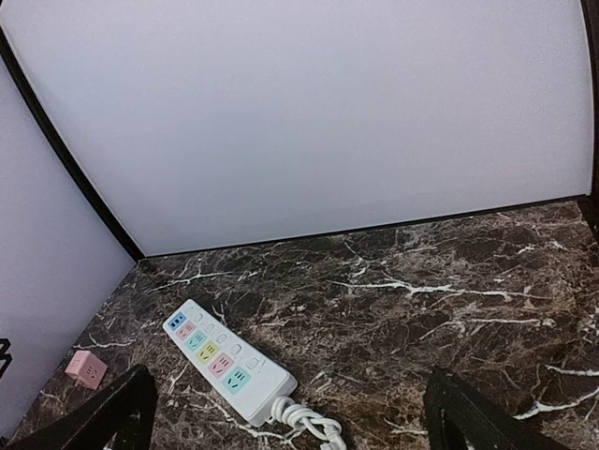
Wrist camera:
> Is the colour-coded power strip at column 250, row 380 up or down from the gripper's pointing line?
down
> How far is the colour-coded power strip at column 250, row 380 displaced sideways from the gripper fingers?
5.2 cm left
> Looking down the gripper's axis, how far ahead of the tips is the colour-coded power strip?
~18.8 cm
